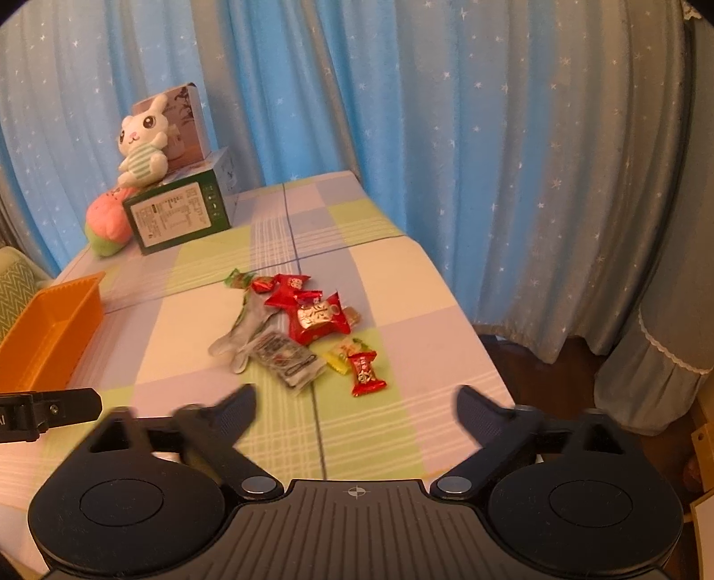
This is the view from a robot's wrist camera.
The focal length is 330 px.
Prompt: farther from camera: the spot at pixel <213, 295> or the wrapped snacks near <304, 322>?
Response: spot at pixel <213, 295>

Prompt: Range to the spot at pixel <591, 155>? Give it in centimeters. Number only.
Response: 69.1

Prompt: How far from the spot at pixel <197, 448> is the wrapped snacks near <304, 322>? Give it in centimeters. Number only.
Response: 27.6

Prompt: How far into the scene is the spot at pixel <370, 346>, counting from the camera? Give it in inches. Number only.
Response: 13.5

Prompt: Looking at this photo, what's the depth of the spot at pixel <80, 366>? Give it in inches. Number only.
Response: 14.3

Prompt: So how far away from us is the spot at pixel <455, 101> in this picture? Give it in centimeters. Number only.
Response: 68.6

